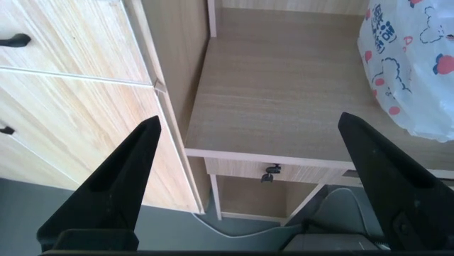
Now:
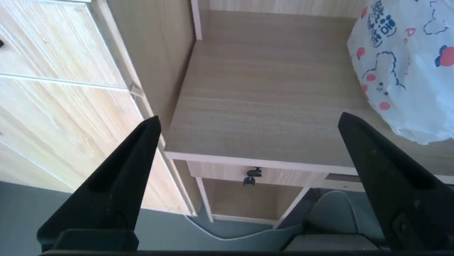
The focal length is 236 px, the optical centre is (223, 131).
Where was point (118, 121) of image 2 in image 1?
[137, 117]
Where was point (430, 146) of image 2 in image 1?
[448, 144]
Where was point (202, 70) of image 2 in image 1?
[218, 67]
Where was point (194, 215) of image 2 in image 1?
[202, 212]
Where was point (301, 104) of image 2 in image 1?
[318, 102]
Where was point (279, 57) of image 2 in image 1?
[294, 55]
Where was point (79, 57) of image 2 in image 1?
[107, 53]
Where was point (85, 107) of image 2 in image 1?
[106, 103]
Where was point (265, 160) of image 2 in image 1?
[284, 156]
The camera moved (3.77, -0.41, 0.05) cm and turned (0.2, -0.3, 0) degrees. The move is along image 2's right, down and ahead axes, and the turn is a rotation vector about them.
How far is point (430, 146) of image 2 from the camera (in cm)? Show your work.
In image 1: (448, 144)
Lens distortion: too large to triangulate
Estimated depth ≈ 42.2 cm
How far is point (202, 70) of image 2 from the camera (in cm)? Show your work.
In image 1: (218, 67)
Lens distortion: small
Corrected for the turn = (218, 67) rotated by (-0.2, 0.3, 0) degrees = (219, 68)
Disparity in x = 219 - 202 = 17 px
Pixels from centre = 219 - 223 = -4 px
Depth = (focal length * move right - pixels from centre * move ahead) / disparity = (236 * 3.77 - (-4) * 0.05) / 17 = (889.72 - (-0.2)) / 17 = 889.92 / 17 = 52.3 cm
